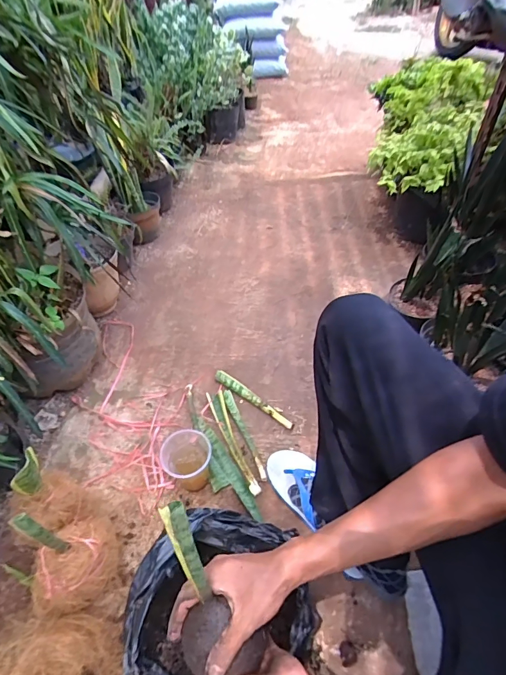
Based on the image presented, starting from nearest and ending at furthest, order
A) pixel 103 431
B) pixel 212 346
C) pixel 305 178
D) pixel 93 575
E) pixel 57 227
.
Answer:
pixel 93 575 → pixel 57 227 → pixel 103 431 → pixel 212 346 → pixel 305 178

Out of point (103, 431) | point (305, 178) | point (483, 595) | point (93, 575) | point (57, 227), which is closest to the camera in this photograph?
point (483, 595)

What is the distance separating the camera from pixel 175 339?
1056mm

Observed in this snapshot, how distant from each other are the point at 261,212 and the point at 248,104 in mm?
1270

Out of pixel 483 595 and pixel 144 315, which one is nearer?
pixel 483 595

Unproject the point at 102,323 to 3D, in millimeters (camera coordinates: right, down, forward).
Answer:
(-421, -40, 1095)

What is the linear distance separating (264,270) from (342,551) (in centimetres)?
95.1

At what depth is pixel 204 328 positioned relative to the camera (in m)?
1.083

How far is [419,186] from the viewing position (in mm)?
1122

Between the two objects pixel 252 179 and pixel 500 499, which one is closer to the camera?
pixel 500 499

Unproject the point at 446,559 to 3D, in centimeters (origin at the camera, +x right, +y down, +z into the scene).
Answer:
(19.3, 22.1, 39.0)

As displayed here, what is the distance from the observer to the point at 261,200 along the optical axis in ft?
5.081

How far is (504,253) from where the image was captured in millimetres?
1250

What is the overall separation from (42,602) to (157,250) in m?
1.003

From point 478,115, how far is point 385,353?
3.593ft

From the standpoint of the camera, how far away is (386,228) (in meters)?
1.390

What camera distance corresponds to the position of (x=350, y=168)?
1700 millimetres

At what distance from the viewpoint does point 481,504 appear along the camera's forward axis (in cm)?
37.5

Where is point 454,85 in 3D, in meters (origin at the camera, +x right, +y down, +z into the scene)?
(0.645, -0.805, 1.255)

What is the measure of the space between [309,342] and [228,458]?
385 millimetres

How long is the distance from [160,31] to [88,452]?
1.611 meters

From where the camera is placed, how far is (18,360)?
0.602 m

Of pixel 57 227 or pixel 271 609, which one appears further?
pixel 57 227
